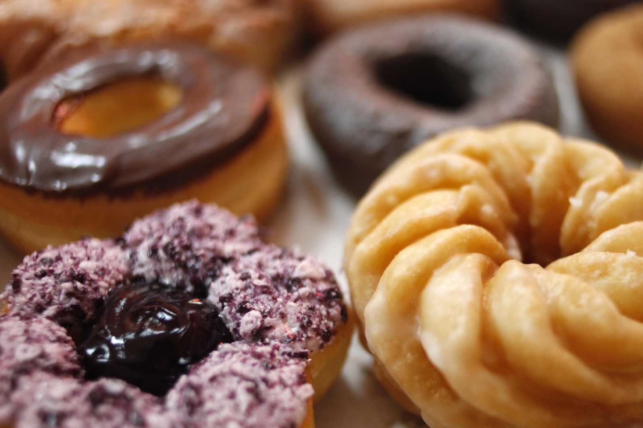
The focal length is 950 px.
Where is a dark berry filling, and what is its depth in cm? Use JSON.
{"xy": [150, 335], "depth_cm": 21.5}
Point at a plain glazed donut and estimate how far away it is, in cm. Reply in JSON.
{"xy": [511, 308], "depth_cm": 20.7}
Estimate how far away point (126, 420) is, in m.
0.200
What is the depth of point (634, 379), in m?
0.217
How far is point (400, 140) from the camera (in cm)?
29.5
